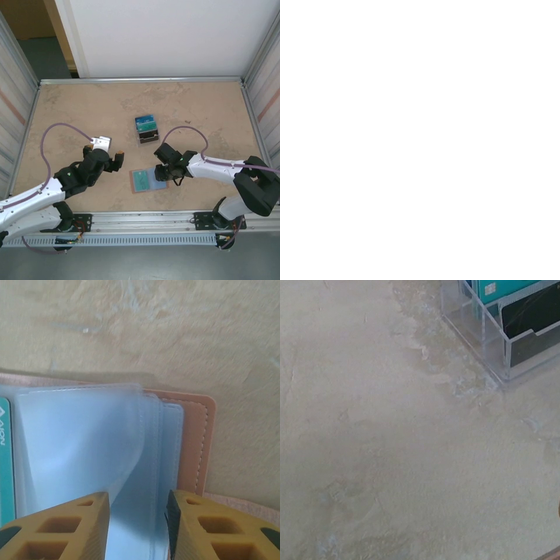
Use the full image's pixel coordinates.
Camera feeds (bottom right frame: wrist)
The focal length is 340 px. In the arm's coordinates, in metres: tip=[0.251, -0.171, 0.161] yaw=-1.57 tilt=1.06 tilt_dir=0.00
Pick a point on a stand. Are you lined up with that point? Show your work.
Stand: pixel (546, 343)
Where the gripper would land if it went straight down: (387, 555)
Error right in the image ≈ 0.131 m
Error up in the image ≈ 0.156 m
Image right, in the arm's axes = (cos(yaw), sin(yaw)) = (cos(-1.57), sin(-1.57)) = (0.001, -1.000)
Image up, in the arm's axes = (-sin(yaw), cos(yaw)) = (1.000, 0.001)
Move = error right · image right + error up · image up = 0.131 · (0.001, -1.000) + 0.156 · (1.000, 0.001) = (0.156, -0.131) m
Goal = tip + move = (0.251, -0.171) + (0.156, -0.131) = (0.407, -0.302) m
Distance to move = √(0.156² + (-0.131)²) = 0.204 m
Lined up (within 0.02 m)? 0.204 ≥ 0.02, so no
